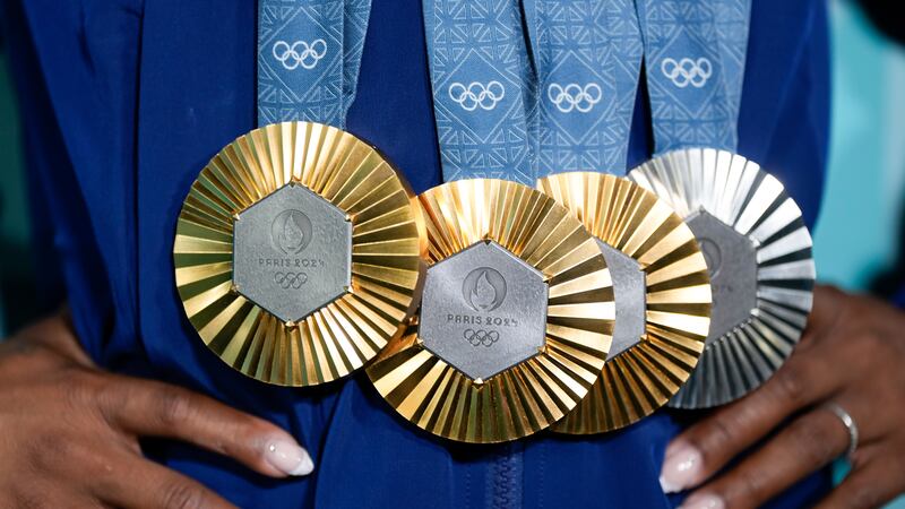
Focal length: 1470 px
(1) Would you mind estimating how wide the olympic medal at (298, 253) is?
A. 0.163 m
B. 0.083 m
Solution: B
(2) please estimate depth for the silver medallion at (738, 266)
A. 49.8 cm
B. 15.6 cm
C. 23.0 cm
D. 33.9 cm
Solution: A
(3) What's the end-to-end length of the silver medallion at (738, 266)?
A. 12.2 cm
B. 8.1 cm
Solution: B
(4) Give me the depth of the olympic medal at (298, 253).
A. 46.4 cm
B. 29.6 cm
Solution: A
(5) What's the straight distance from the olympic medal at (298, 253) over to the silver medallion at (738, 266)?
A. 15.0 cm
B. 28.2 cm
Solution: A
